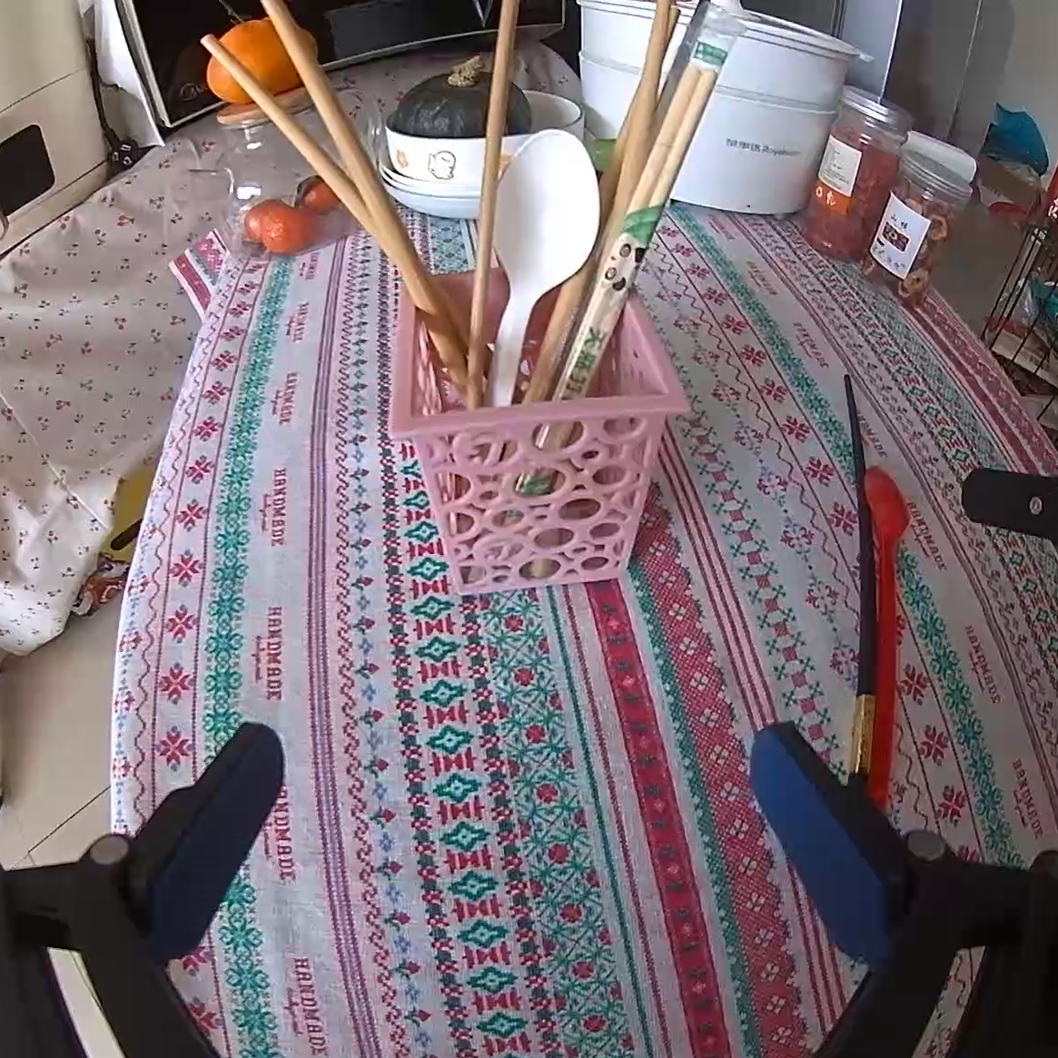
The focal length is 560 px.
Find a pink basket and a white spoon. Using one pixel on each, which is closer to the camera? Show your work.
Pink basket: at (506, 538), depth ≈ 18.8 cm
White spoon: at (547, 214), depth ≈ 14.8 cm
Depths: 14.8 < 18.8
Closer to the camera: white spoon
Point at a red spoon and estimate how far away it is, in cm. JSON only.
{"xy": [890, 509], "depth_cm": 22.1}
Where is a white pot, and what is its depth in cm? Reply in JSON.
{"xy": [754, 157], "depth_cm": 29.8}
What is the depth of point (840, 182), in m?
0.288
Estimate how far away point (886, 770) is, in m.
0.172
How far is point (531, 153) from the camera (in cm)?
13.5
